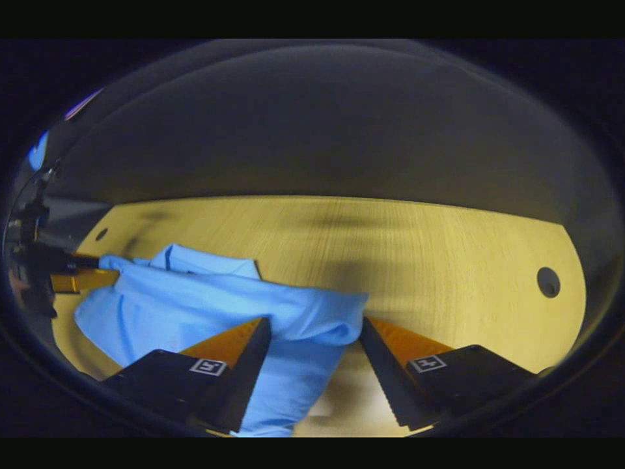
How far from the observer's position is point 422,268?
0.165 m

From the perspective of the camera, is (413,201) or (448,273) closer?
(448,273)

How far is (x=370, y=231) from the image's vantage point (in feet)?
0.672

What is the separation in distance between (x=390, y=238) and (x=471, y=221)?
0.373ft

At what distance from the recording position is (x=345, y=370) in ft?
0.379

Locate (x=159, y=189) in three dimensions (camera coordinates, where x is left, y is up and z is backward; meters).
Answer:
(0.274, 0.102, -0.309)

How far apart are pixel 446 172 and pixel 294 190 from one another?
191 millimetres

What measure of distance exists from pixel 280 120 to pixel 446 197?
0.218 meters

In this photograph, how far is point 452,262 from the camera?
165mm

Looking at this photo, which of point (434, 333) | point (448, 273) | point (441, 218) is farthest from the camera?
point (441, 218)

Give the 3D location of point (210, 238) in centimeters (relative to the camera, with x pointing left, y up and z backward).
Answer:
(12.0, -0.2, -23.4)

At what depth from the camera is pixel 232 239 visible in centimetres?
22.4

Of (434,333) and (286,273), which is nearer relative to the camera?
(434,333)

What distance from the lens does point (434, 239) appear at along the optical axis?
18.7 centimetres

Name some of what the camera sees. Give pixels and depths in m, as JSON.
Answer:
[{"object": "shirt", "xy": [185, 300], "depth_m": 0.161}, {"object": "table", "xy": [447, 260], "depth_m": 0.167}]

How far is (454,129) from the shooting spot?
151 mm

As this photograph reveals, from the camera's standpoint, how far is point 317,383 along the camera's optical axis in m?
0.108

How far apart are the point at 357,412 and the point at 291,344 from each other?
2.99 inches
